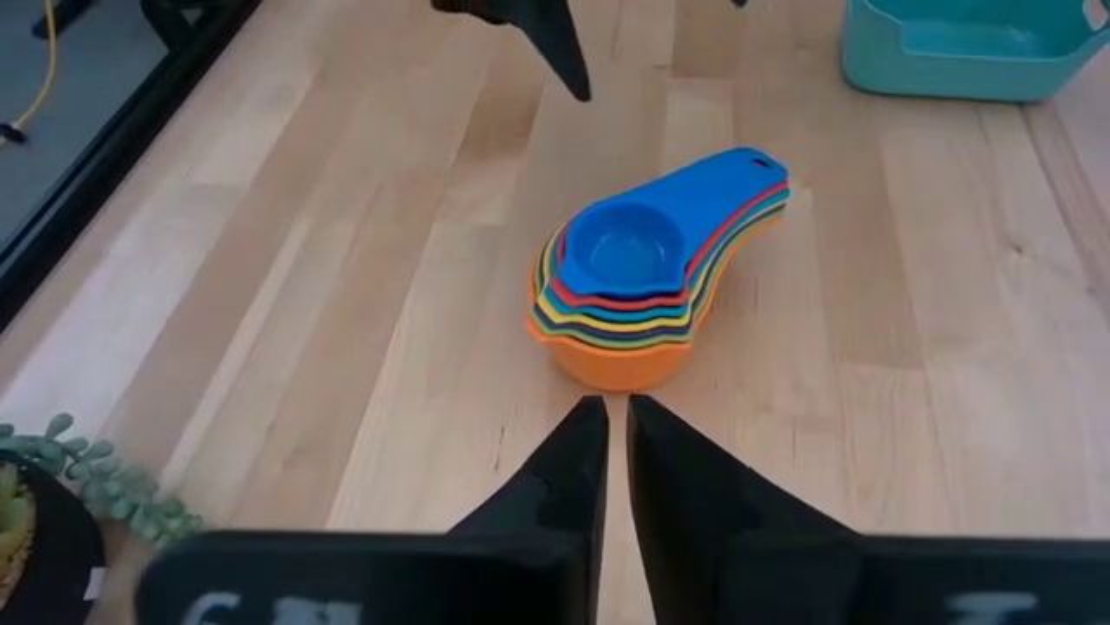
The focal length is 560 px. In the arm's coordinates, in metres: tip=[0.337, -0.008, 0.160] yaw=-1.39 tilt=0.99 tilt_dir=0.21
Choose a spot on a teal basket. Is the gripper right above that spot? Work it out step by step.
Teal basket: pixel (977, 66)
Going straight down, the gripper lands at: (599, 591)
Error right in the image: about 0.254 m
Error up in the image: about 0.294 m
Image right, in the arm's axes = (cos(yaw), sin(yaw)) = (cos(-1.39), sin(-1.39)) = (0.180, -0.984)
Image up, in the arm's axes = (-sin(yaw), cos(yaw)) = (0.984, 0.180)
Move = error right * image right + error up * image up = 0.254 * (0.180, -0.984) + 0.294 * (0.984, 0.180) = (0.335, -0.197) m
Target = tip + move = (0.337, -0.008) + (0.335, -0.197) = (0.672, -0.205) m
Length of the move = sqrt(0.335^2 + (-0.197)^2) = 0.389 m
Lined up (within 0.02 m)? 0.389 >= 0.02, so no
